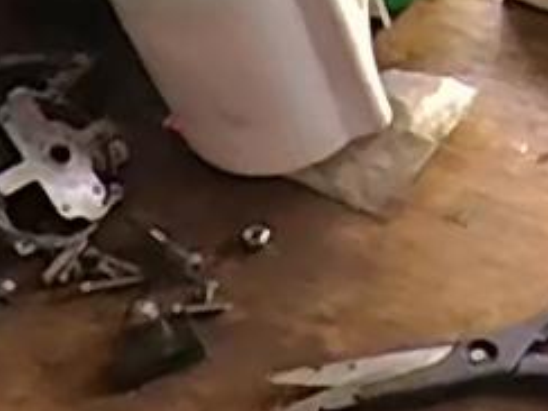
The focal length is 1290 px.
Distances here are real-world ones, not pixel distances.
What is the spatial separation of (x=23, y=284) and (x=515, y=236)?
0.242 metres

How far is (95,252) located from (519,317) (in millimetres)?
216

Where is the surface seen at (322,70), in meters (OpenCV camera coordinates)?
(0.024, -0.065, 0.627)

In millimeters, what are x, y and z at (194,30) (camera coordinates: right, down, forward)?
(-36, -80, 602)

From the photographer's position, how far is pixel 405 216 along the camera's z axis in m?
0.643

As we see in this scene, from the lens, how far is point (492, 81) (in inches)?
27.68

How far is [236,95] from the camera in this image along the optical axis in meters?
0.634

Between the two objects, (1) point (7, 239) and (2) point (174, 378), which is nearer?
(2) point (174, 378)

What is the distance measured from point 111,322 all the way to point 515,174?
0.215 m

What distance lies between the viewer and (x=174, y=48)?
618mm

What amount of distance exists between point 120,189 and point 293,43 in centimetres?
13.4

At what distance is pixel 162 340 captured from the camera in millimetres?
586

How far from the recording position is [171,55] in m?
0.623

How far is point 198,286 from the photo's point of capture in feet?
2.072

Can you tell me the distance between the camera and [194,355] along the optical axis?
0.593 meters

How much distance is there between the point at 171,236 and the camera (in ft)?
2.140

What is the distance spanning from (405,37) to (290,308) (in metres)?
0.214

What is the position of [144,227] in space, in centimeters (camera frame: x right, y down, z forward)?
(-6.4, 1.1, 66.0)

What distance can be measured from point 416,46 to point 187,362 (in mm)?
253

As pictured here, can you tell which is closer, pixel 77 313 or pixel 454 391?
pixel 454 391
